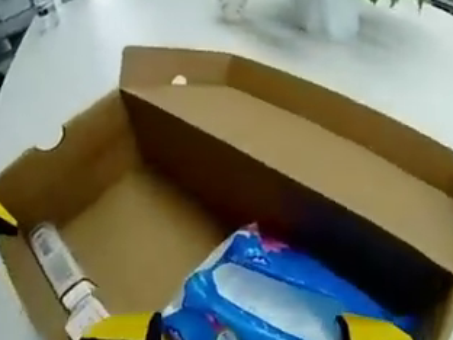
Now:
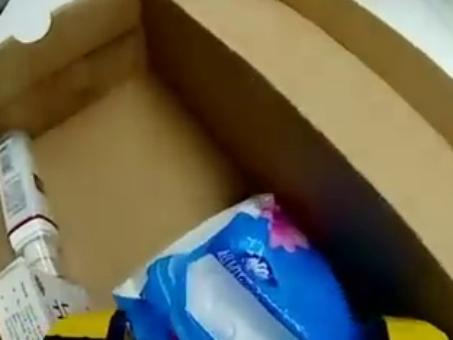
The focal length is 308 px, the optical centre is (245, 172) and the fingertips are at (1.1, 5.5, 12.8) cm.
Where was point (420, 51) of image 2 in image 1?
[339, 95]
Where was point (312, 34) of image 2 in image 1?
[255, 104]
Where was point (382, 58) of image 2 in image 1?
[312, 108]
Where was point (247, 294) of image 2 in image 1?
[260, 276]
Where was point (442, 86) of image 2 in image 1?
[365, 117]
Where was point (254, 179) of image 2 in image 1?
[242, 219]
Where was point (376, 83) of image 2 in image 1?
[312, 129]
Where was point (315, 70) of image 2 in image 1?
[262, 133]
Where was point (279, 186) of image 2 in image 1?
[260, 216]
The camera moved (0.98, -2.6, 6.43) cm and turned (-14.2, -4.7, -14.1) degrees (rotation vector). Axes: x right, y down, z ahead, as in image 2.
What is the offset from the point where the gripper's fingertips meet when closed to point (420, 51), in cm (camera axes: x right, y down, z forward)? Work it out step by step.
Match in image 1: (339, 95)
Lens distortion: too large to triangulate
Depth ≈ 19.2 cm
Right of the camera ≈ 13.2 cm
Down from the camera ≈ -9.2 cm
From the fingertips = (right, down, depth) − fingertips = (13.2, -9.2, 19.2) − (1.1, 5.5, 12.8) = (12.1, -14.7, 6.4) cm
Between the fingers? no
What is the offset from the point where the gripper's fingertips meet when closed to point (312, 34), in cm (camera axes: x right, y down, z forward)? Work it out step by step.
Match in image 1: (255, 104)
Lens distortion: too large to triangulate
Depth ≈ 21.5 cm
Right of the camera ≈ 5.2 cm
Down from the camera ≈ -10.7 cm
From the fingertips = (right, down, depth) − fingertips = (5.2, -10.7, 21.5) − (1.1, 5.5, 12.8) = (4.1, -16.2, 8.7) cm
Between the fingers? no
